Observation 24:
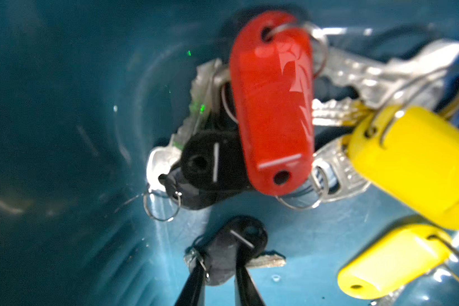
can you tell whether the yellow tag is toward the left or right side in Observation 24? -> right
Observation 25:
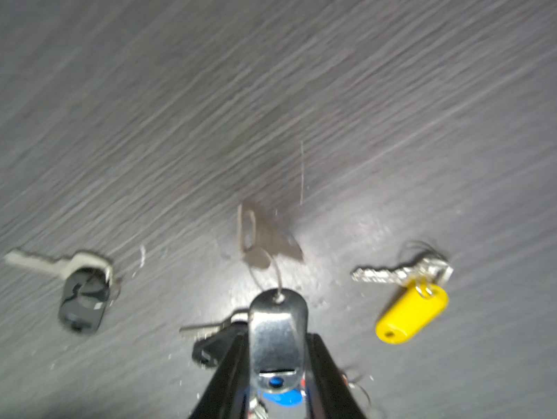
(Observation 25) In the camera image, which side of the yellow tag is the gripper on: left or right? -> left
